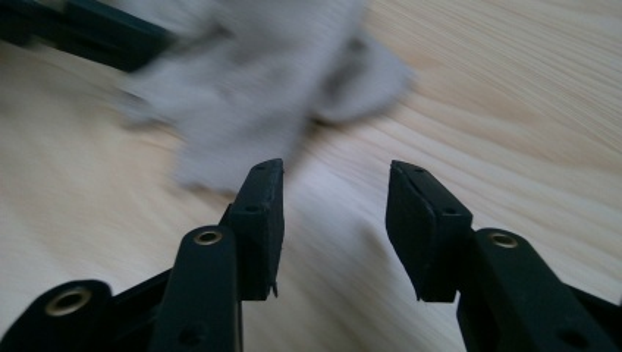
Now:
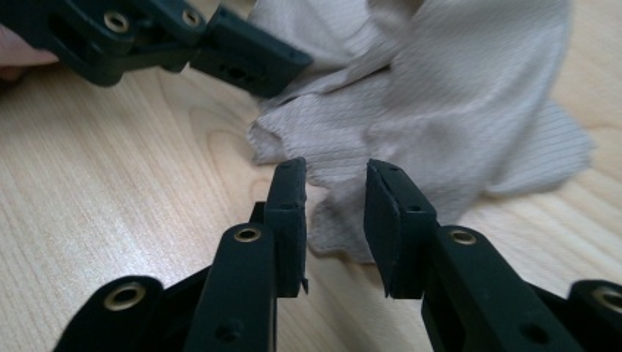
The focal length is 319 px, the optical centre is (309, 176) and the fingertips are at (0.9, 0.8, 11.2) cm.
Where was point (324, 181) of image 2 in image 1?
[186, 131]
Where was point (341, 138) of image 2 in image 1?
[202, 96]
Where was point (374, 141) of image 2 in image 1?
[231, 94]
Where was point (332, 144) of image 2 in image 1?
[195, 102]
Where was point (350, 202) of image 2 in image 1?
[208, 144]
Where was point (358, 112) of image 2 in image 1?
[214, 71]
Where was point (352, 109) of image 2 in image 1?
[209, 70]
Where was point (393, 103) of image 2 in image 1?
[242, 59]
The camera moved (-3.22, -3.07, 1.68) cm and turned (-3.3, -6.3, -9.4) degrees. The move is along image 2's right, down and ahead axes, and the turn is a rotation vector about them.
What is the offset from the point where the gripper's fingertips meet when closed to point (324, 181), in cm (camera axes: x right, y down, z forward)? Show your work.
Match in image 1: (186, 131)
Lens distortion: small
Without the rotation = (186, 131) rotated by (3.3, 6.3, 9.4) degrees = (234, 98)
Parallax in x = 234 - 324 = -90 px
Pixels from centre = 234 - 309 = -75 px
Depth = (focal length × move right - pixels from centre × move ahead) / parallax = (319 × (-3.22) - (-75) × 1.68) / (-90) = (-1027.18 - (-126)) / (-90) = -901.18 / (-90) = 10.0 cm
Right of the camera = (x - centre x) × depth / focal length = (324 - 309) × 10.0 / 319 = 0.5 cm
Down from the camera = (y - centre y) × depth / focal length = (181 - 176) × 10.0 / 319 = 0.2 cm
From the fingertips = (right, down, depth) - fingertips = (0.5, 0.2, 10.0) - (0.9, 0.8, 11.2) = (-0.4, -0.6, -1.2) cm
If I closed now, would that point be between the fingertips? maybe
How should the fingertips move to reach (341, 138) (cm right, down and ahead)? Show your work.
Match in image 1: (202, 96)
Lens distortion: small
Without the rotation = (202, 96) rotated by (3.3, 6.3, 9.4) degrees = (254, 65)
Parallax in x = 254 - 341 = -87 px
Pixels from centre = 254 - 309 = -55 px
Depth = (focal length × move right - pixels from centre × move ahead) / parallax = (319 × (-3.22) - (-55) × 1.68) / (-87) = (-1027.18 - (-92.4)) / (-87) = -934.78 / (-87) = 10.7 cm
Right of the camera = (x - centre x) × depth / focal length = (341 - 309) × 10.7 / 319 = 1.1 cm
Down from the camera = (y - centre y) × depth / focal length = (138 - 176) × 10.7 / 319 = -1.3 cm
From the fingertips = (right, down, depth) - fingertips = (1.1, -1.3, 10.7) - (0.9, 0.8, 11.2) = (0.2, -2.1, -0.5) cm
If I closed now, would that point be between the fingertips? no
